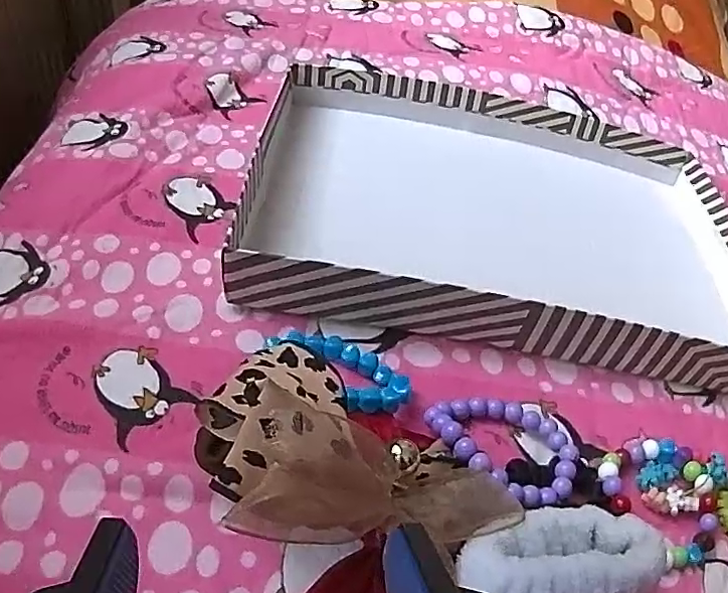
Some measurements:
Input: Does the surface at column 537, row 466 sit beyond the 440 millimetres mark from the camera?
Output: No
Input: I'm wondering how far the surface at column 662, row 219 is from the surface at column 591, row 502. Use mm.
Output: 251 millimetres
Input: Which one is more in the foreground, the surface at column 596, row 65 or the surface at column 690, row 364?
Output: The surface at column 690, row 364
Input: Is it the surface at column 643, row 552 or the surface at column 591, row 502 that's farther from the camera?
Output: The surface at column 591, row 502
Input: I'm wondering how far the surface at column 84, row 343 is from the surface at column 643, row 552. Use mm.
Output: 239 millimetres
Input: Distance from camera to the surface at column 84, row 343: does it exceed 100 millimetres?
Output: Yes
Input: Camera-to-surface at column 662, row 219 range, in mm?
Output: 403 millimetres
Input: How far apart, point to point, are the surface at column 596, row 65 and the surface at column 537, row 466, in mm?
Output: 433 millimetres
